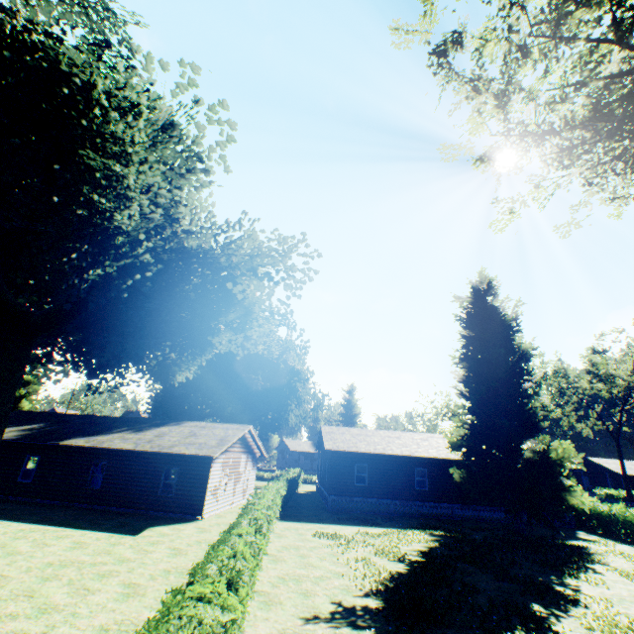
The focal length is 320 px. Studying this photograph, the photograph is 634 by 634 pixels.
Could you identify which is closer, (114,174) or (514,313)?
(114,174)

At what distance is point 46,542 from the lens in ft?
42.9

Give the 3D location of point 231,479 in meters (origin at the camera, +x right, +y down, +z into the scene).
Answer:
(-6.26, 11.90, 23.16)

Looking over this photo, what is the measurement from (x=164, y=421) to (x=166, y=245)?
15134 mm

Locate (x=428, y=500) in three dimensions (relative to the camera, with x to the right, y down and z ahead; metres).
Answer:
(9.00, 14.84, 25.59)

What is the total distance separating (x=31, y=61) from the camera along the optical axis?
536 inches

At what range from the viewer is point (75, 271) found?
13.1 metres

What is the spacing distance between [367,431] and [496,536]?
13055 mm

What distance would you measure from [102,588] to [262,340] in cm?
1284

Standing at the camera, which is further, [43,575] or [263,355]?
[263,355]

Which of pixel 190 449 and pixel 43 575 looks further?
pixel 190 449

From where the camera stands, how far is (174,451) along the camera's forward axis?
1942cm

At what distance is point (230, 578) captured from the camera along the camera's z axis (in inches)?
255

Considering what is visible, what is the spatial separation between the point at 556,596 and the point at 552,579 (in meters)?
2.37

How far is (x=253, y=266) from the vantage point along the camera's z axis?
1700cm

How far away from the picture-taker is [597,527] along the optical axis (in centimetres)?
2423

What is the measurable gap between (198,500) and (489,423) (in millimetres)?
21087

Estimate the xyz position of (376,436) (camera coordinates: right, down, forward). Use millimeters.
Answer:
(5660, 11273, 29938)

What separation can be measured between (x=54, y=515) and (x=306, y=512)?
15465 millimetres

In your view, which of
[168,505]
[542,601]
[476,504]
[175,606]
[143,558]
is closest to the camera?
[175,606]

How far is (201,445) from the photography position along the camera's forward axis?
20609 mm

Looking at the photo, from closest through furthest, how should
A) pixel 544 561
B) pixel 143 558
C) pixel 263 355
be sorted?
pixel 143 558 < pixel 544 561 < pixel 263 355

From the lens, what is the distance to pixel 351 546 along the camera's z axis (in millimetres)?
15734
